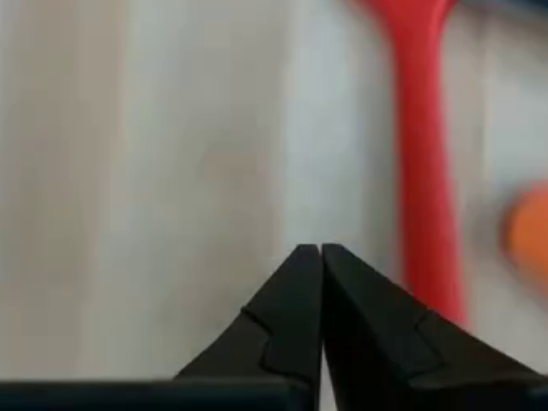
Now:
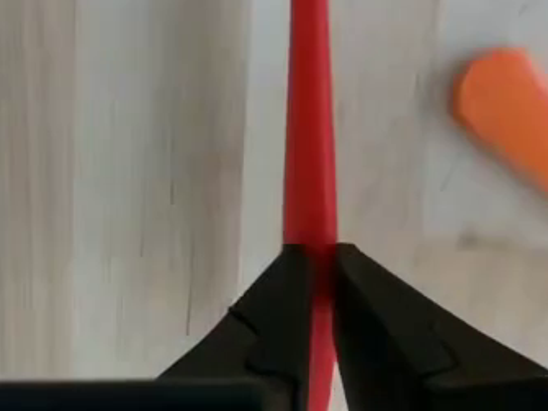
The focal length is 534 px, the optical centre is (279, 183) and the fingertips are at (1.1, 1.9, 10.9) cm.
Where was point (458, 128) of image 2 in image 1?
[513, 267]
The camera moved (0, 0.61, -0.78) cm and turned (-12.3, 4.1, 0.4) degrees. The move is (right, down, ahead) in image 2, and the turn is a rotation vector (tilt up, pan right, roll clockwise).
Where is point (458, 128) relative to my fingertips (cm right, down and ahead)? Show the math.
Same point in image 1: (513, 267)
Lens distortion: small, but the point shifts too little to triangulate reliably
Estimated depth ≈ 13.2 cm
Right of the camera = (x - centre x) × depth / focal length = (458 - 279) × 13.2 / 534 = 4.4 cm
Down from the camera = (y - centre y) × depth / focal length = (128 - 183) × 13.2 / 534 = -1.4 cm
From the fingertips = (right, down, depth) - fingertips = (4.4, -1.4, 13.2) - (1.1, 1.9, 10.9) = (3.3, -3.3, 2.3) cm
Is that point where the fingertips would close? no
